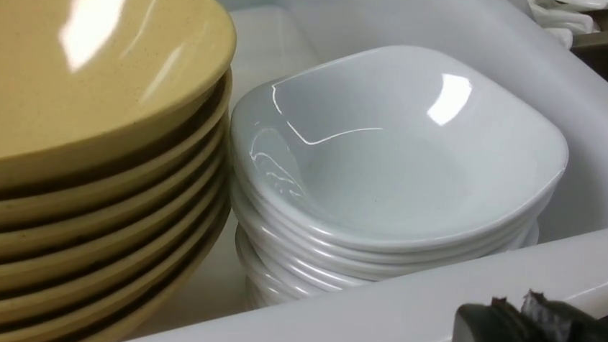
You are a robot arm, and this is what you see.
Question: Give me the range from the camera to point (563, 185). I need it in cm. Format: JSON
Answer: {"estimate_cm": 30.7}

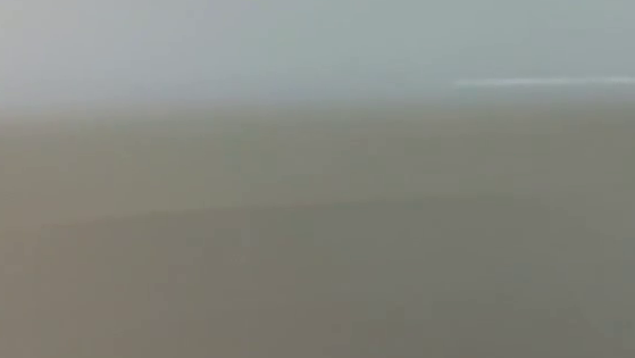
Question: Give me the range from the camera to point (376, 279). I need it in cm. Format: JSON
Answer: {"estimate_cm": 15.2}

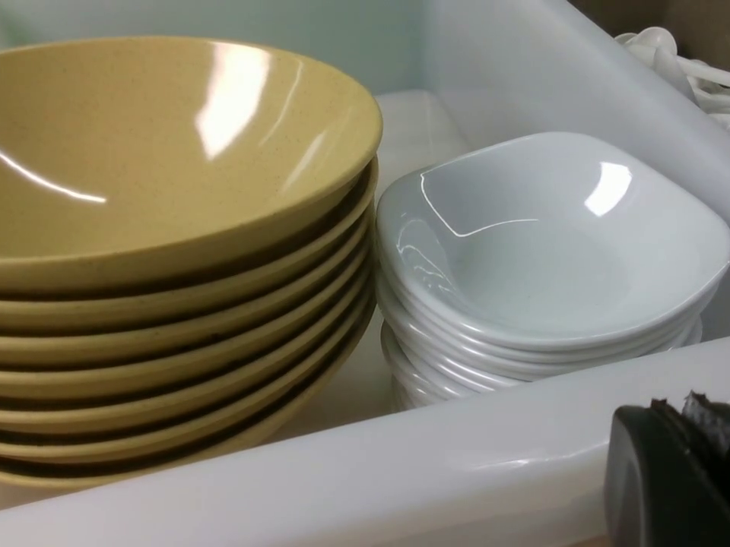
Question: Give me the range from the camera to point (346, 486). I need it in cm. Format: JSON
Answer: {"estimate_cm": 19.0}

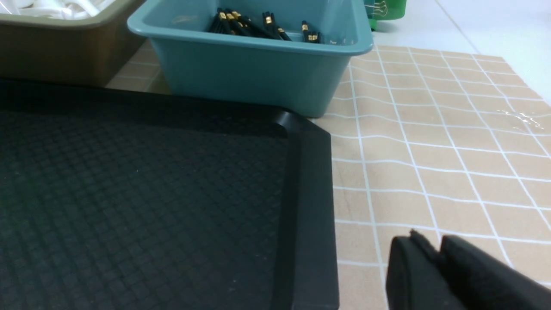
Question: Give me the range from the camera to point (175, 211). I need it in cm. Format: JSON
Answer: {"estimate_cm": 30.2}

